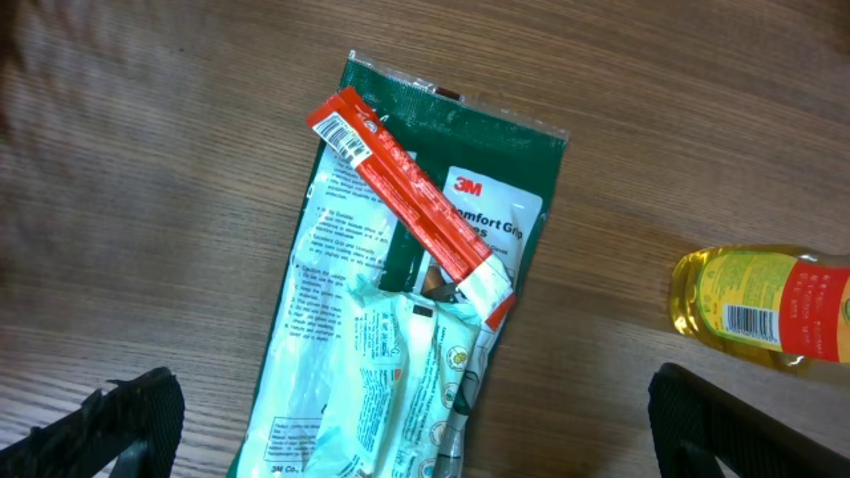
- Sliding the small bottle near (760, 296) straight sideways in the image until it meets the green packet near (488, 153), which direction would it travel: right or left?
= left
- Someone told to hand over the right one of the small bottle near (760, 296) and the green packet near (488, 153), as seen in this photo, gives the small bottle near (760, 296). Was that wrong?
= no
